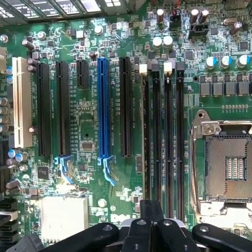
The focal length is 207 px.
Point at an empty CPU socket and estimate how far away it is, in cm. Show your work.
Pixel: (237, 168)
Opposite edges: (237, 135), (237, 200)
Apparent size = 200 − 135 = 65 px
Physical size ≈ 5.8 cm
Distance from the camera = focal length × physical size ÷ apparent size = 207 × 5.8 ÷ 65 = 18.5 cm
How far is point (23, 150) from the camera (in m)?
0.211
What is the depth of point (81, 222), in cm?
19.6
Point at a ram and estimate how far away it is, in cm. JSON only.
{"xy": [145, 141], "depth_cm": 19.0}
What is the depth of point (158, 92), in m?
0.186
